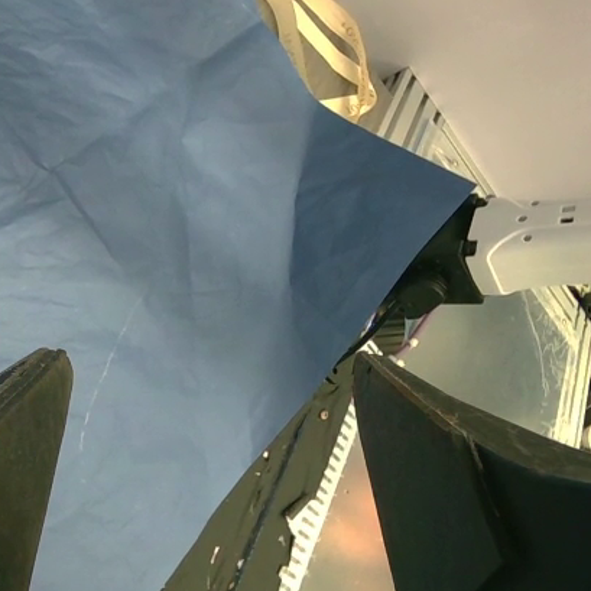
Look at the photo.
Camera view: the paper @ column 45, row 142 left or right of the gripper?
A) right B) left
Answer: B
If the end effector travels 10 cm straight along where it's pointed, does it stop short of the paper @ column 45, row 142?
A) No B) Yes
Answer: B
